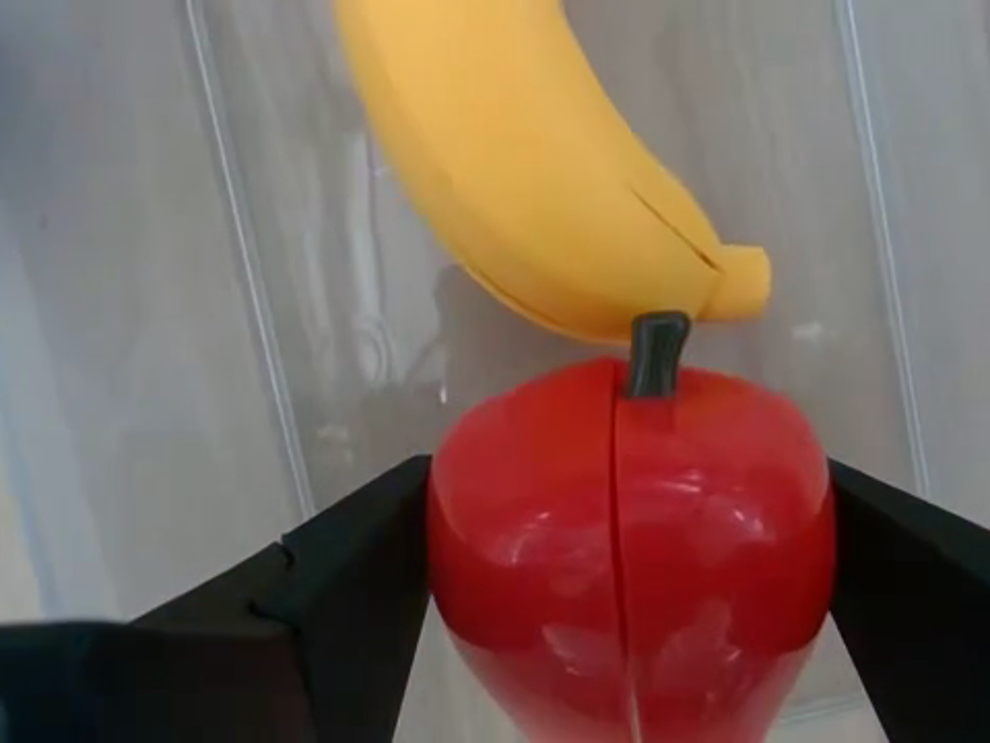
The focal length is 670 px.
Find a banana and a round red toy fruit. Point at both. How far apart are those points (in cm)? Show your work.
Banana: at (572, 225), depth ≈ 7.9 cm
Round red toy fruit: at (632, 517), depth ≈ 7.2 cm
Offset in the image plane ≈ 3.4 cm
Depth offset = 7.9 - 7.2 = 0.7 cm
Distance = √(offset in the image plane² + depth offset²) = √(3.4² + 0.7²) = 3.5 cm
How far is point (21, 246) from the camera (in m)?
0.11
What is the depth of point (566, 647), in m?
0.07
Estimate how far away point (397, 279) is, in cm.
11.0
